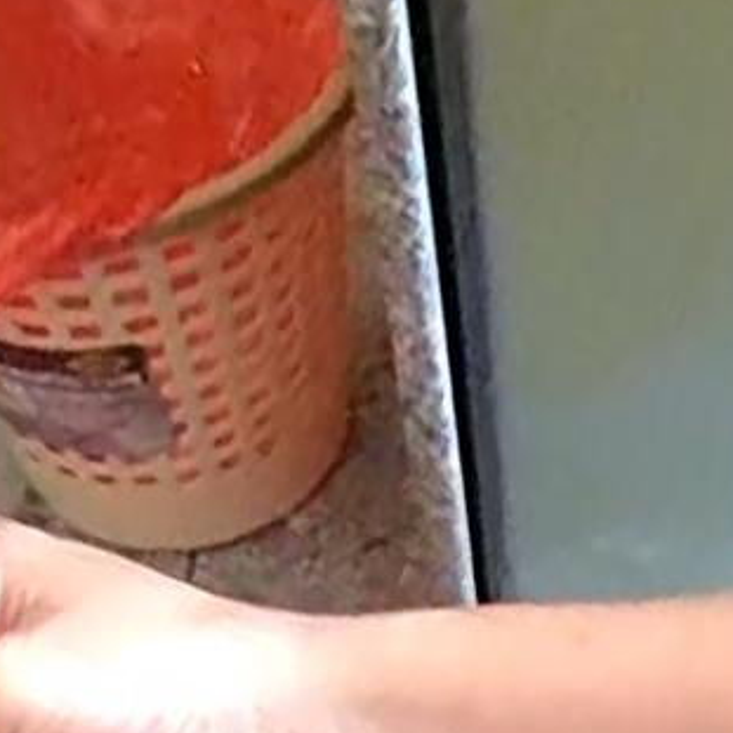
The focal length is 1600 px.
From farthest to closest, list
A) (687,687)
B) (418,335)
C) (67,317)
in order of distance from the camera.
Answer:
1. (67,317)
2. (418,335)
3. (687,687)

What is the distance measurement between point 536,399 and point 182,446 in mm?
217

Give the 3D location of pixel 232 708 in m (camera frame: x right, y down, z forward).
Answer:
(-0.030, 0.075, 0.352)

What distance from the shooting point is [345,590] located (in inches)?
32.20

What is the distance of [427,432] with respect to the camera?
53.2 cm

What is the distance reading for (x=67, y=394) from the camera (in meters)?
0.750

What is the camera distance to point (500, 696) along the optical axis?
1.122ft

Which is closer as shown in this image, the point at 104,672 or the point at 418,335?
the point at 104,672

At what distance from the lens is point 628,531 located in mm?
912

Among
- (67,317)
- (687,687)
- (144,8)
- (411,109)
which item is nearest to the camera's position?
(687,687)

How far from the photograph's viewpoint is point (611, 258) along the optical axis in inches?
34.78

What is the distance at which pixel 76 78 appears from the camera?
0.813 m

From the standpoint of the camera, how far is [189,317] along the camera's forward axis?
70.9 cm

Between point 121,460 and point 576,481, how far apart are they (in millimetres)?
264

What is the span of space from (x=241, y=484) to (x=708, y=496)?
0.884 ft

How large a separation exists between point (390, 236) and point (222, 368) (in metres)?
0.288

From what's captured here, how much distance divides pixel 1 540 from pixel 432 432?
18.6 centimetres

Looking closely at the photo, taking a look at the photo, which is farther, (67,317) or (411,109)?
(67,317)

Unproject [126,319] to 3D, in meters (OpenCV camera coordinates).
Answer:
(-0.102, -0.019, 0.705)

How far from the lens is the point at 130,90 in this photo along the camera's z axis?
82.6cm

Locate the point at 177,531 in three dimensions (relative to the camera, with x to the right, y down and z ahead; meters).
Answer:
(-0.096, 0.085, 0.832)

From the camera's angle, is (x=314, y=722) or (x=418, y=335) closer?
(x=314, y=722)

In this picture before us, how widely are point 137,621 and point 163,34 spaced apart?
51.6cm
